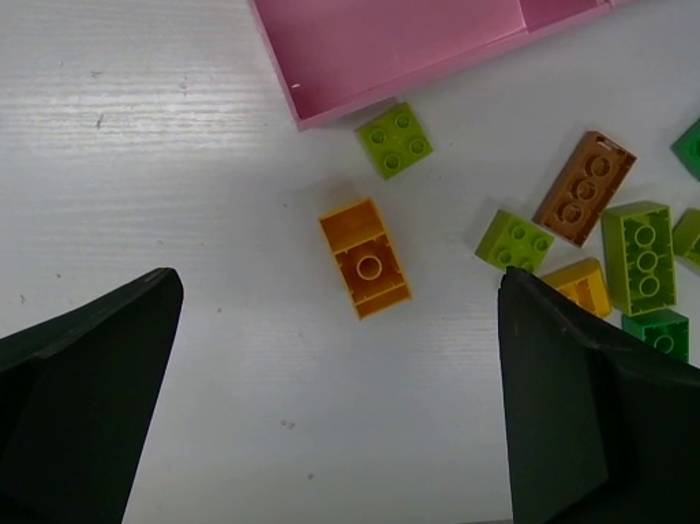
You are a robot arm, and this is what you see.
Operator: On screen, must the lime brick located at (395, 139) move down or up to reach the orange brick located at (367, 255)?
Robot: down
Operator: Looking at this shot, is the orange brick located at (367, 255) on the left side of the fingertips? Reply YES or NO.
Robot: NO
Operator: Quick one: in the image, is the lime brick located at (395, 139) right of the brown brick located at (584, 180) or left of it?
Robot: left
